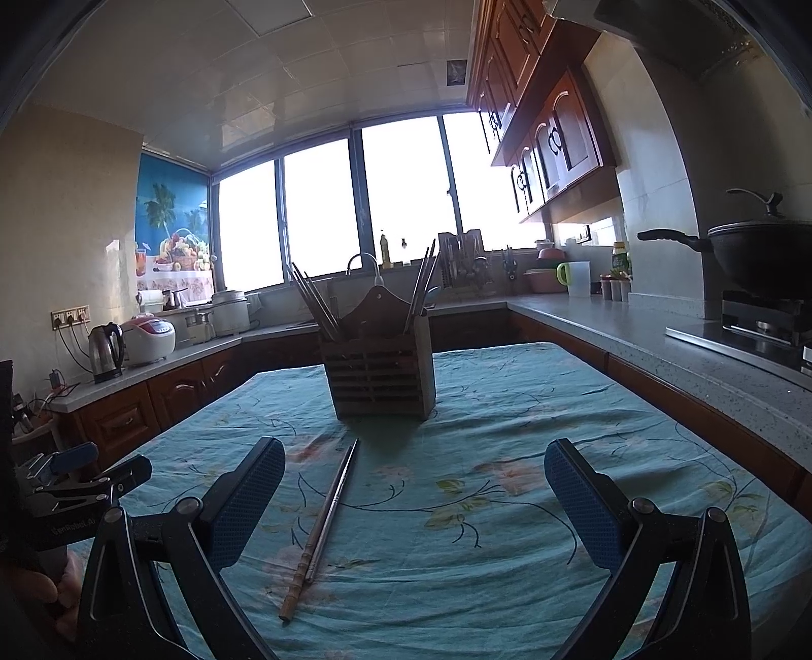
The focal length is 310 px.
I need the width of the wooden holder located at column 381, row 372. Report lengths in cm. 15.6 cm
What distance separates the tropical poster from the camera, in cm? 170.1 cm
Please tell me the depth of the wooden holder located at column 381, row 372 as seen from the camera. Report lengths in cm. 41.7 cm
